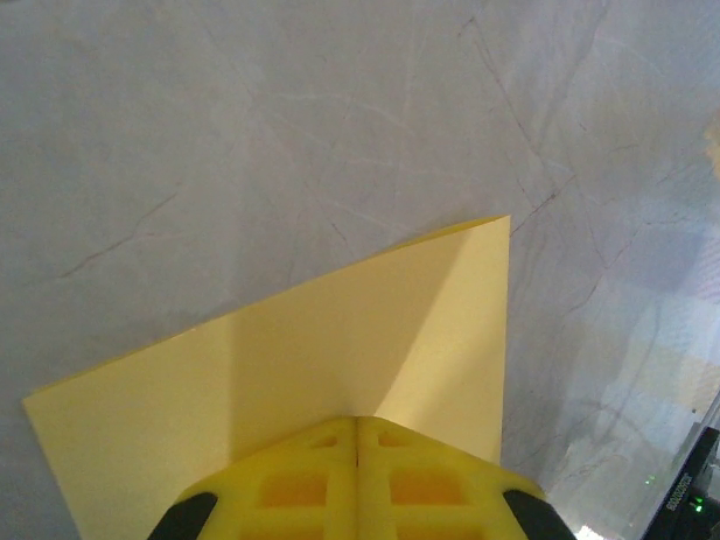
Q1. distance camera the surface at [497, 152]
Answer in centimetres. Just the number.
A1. 10.8

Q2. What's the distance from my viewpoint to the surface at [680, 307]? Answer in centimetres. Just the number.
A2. 26.1

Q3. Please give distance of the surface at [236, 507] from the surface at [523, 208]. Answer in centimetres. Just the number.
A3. 9.7

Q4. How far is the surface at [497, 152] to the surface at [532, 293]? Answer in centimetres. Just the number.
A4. 4.7

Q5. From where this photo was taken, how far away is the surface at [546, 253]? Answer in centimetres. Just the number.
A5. 13.5

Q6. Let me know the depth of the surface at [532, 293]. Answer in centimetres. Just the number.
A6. 13.5

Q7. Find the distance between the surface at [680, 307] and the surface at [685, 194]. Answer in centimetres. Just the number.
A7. 7.6

